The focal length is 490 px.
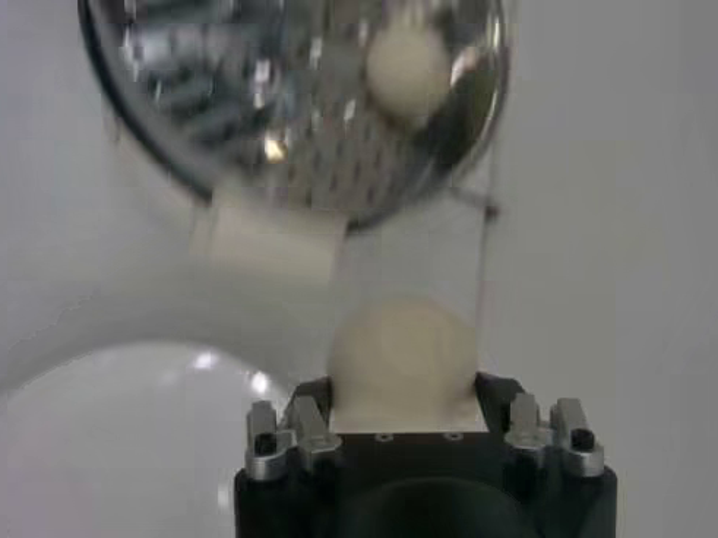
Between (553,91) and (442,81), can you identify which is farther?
(553,91)

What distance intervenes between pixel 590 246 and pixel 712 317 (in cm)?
32.8

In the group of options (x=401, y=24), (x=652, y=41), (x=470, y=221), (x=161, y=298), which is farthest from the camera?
(x=652, y=41)

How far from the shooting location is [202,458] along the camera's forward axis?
45.3cm

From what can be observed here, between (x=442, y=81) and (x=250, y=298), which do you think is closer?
(x=442, y=81)

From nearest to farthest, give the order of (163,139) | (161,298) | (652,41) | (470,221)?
(163,139), (161,298), (470,221), (652,41)

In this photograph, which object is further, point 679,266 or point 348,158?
point 679,266

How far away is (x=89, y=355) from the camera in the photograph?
41.3cm

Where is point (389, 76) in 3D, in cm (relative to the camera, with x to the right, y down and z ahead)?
(2.4, -14.8, 37.4)

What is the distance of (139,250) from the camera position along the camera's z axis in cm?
45.3

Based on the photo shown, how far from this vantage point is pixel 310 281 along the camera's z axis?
323 mm

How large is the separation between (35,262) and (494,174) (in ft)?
1.686

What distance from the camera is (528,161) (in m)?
0.643

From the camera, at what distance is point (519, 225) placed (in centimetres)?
64.8

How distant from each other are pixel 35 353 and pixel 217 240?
9.01 inches

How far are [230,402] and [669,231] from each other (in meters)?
0.725

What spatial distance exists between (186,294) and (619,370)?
24.28 inches

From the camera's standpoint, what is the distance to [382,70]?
0.375 m

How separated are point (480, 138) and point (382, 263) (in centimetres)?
22.9

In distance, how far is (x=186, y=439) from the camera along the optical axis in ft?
1.472

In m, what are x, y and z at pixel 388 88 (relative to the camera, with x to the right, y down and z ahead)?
(0.023, -0.141, 0.379)

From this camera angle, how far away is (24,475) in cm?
39.4

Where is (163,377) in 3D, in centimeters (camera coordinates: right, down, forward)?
(-17.4, 9.7, 44.2)
